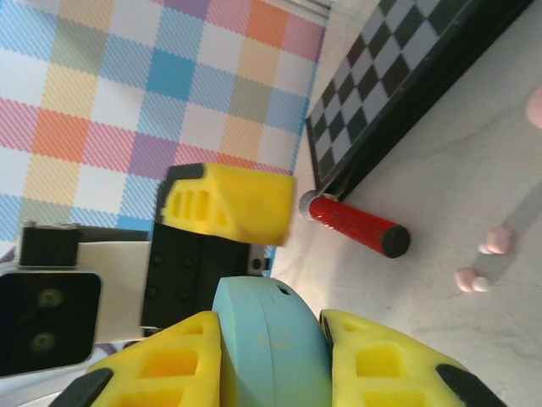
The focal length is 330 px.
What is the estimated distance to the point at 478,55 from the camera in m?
0.329

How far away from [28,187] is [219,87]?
43.0cm

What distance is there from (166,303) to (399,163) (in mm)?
345

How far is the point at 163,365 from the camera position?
2.59 inches

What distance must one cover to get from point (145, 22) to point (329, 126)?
450mm

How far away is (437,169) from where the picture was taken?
1.165 feet

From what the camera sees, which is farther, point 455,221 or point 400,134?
point 400,134

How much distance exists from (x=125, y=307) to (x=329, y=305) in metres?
0.379

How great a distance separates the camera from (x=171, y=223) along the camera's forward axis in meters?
0.137

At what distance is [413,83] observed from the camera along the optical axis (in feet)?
1.166

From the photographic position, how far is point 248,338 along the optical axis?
0.240 ft

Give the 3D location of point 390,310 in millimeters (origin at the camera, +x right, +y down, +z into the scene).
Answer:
(141, 121, 377)

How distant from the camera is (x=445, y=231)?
12.98 inches

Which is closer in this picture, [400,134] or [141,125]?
[400,134]

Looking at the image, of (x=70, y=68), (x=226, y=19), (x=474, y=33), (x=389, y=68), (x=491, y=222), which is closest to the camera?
(x=491, y=222)

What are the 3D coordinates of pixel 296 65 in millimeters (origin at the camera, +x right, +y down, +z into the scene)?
(70, -324, 775)

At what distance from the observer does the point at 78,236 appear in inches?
6.10
